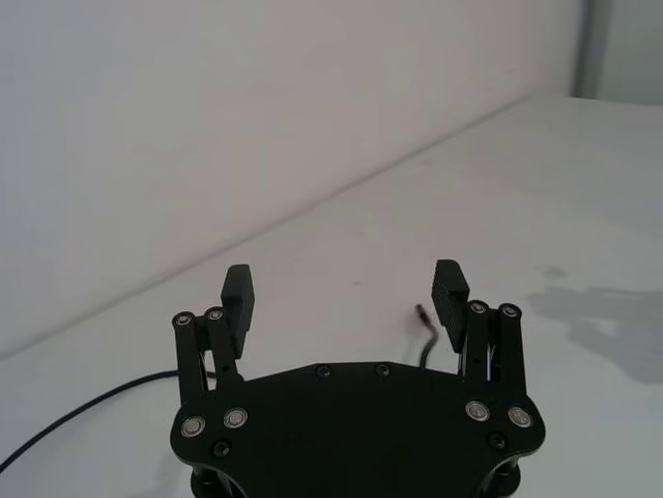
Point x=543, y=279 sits 38 cm from the camera.
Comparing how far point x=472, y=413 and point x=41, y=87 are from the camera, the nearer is point x=472, y=413.
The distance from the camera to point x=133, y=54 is 36 cm.
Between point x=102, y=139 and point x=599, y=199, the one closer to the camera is point x=102, y=139.
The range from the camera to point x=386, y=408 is 10 cm.
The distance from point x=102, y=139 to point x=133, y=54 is 8 cm.
